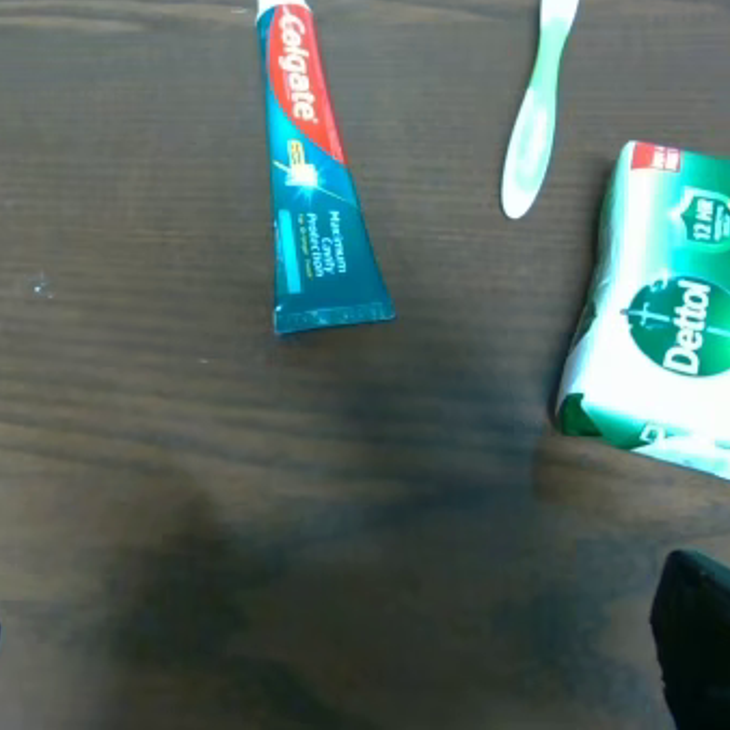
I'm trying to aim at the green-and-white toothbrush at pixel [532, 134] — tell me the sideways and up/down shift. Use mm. right: 74 millimeters, then up: 33 millimeters
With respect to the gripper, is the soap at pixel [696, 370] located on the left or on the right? right
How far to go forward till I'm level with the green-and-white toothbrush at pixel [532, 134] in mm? 164 millimeters
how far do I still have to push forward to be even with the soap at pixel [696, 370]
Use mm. 71 millimeters
